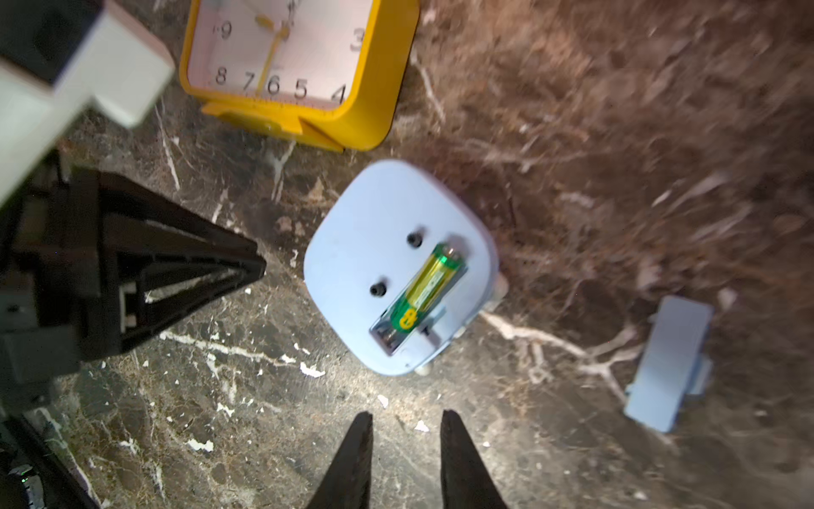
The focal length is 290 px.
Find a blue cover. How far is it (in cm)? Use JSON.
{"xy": [668, 365], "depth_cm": 13.3}
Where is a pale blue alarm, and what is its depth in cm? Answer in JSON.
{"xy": [387, 263], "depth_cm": 14.4}
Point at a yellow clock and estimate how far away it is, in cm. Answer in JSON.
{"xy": [373, 88], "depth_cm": 15.8}
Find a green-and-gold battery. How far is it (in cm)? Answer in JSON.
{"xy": [422, 290], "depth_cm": 13.4}
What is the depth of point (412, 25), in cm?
17.5
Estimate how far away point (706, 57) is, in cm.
13.2
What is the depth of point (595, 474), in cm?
14.6
